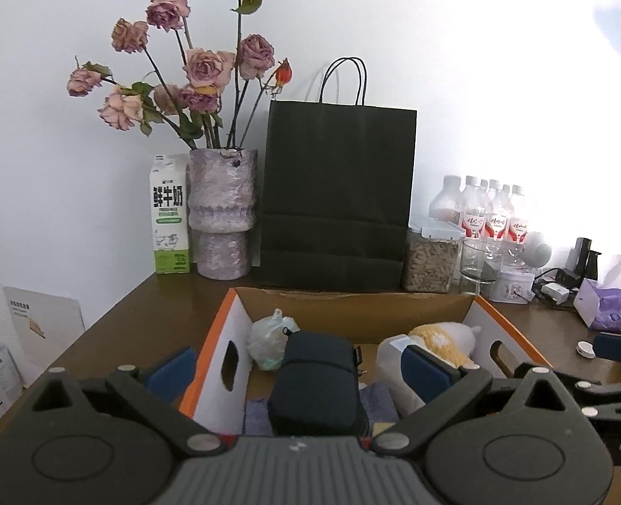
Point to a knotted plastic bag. <269, 338>
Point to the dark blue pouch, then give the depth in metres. <317, 381>, 0.244 m
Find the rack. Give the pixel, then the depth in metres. no rack in view
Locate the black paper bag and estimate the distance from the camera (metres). <336, 191>, 0.533 m
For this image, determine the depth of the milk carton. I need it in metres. 0.568 m
